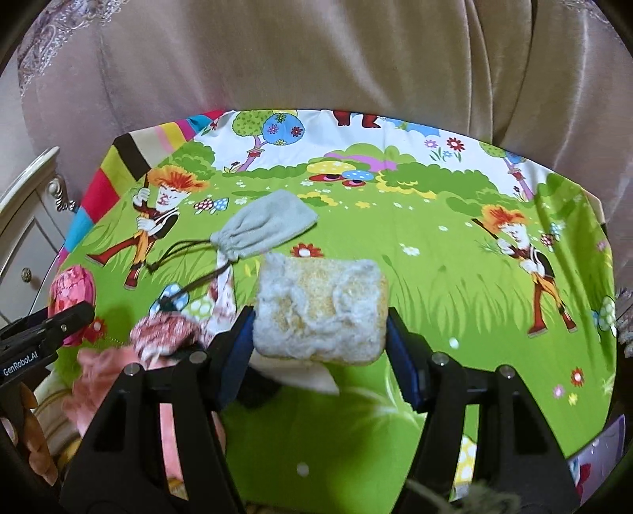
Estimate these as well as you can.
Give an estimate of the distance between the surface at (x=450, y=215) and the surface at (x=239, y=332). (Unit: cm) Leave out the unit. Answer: 34.8
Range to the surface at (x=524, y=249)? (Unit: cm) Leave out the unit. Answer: 28.1
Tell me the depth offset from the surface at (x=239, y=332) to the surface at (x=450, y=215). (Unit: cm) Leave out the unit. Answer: 24.6
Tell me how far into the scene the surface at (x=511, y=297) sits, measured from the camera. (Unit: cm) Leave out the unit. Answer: 22.6
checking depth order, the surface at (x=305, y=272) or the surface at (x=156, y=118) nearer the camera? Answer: surface at (x=305, y=272)
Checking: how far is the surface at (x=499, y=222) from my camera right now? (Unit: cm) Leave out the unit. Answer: 32.7
